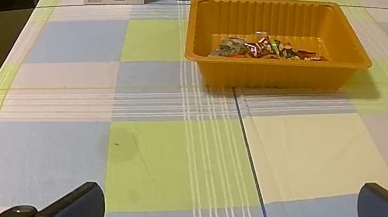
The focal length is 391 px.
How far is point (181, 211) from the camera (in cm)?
40.4
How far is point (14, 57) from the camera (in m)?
0.60
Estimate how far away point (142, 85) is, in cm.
57.4
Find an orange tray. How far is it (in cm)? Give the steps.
Position in the image: (279, 75)
Opposite edges: (185, 42), (362, 47)
Size in pixels = √((362 - 185)² + (47 - 42)²) = 177 px
Physical size ≈ 27.3 cm
Depth = focal length · physical size / size in pixels = 391 · 27.3 / 177 = 60.3 cm
